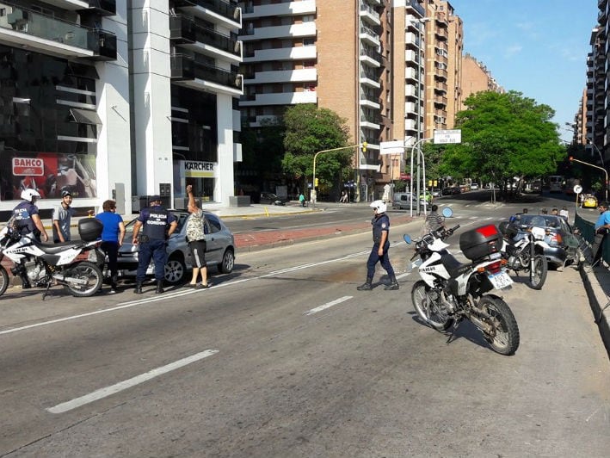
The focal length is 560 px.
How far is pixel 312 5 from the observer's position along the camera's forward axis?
6956cm

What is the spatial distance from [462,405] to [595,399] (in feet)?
4.09

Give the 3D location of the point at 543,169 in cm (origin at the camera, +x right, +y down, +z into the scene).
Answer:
(2768, -695, 6552)

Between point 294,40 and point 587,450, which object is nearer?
point 587,450

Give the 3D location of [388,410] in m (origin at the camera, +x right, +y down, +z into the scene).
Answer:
(0.68, 1.47, 4.57)

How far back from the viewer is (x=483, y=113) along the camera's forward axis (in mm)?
71141

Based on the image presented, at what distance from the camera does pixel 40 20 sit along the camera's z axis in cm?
2863

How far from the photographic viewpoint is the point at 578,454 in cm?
384

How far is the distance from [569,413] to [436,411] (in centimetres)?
109

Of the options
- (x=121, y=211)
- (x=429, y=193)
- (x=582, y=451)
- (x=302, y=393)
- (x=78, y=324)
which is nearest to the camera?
(x=582, y=451)

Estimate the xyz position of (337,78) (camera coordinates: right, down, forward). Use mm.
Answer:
(4104, -18836, 70753)

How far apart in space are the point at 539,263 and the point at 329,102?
205 feet

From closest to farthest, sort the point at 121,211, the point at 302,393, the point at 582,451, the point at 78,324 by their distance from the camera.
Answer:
the point at 582,451 < the point at 302,393 < the point at 78,324 < the point at 121,211

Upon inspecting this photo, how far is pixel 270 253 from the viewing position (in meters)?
18.0

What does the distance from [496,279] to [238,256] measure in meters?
11.6

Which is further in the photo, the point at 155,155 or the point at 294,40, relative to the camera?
the point at 294,40

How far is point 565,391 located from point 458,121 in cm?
7616

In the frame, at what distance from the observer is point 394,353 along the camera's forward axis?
628 cm

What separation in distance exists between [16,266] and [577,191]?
130 ft

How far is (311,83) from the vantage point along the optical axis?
7181 centimetres

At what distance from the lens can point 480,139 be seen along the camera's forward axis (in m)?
65.3

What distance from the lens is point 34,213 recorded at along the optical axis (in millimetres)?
10403

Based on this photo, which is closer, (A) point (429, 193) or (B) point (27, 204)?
(B) point (27, 204)
